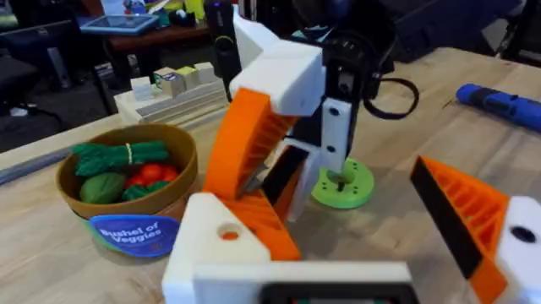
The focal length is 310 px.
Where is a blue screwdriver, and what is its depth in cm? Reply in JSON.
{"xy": [499, 104], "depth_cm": 54.1}
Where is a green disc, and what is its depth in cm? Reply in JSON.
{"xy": [342, 181], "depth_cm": 40.8}
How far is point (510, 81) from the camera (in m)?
0.678
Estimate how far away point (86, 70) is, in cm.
291.0
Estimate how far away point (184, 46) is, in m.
1.622
